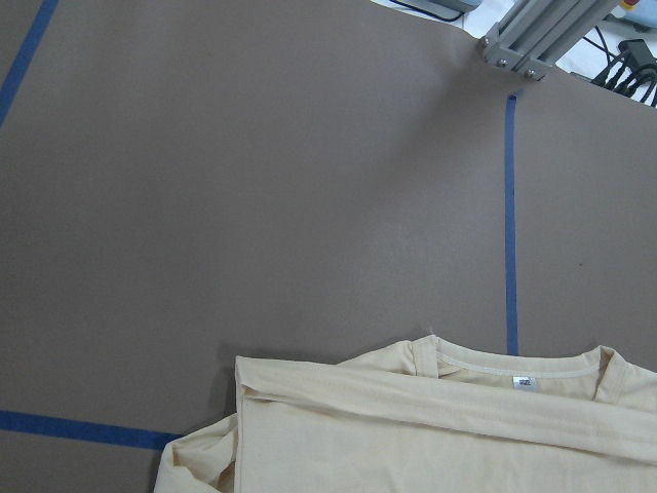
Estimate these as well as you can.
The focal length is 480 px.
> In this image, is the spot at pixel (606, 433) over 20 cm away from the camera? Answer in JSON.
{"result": true}
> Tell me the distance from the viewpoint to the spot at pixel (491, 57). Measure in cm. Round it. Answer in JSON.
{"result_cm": 46}
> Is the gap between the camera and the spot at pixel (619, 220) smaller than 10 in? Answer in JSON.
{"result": false}
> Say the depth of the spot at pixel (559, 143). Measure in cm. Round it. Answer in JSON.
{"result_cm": 46}
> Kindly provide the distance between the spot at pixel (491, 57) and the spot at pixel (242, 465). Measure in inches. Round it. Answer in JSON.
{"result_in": 16}
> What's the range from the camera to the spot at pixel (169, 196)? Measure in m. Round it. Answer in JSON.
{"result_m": 0.33}
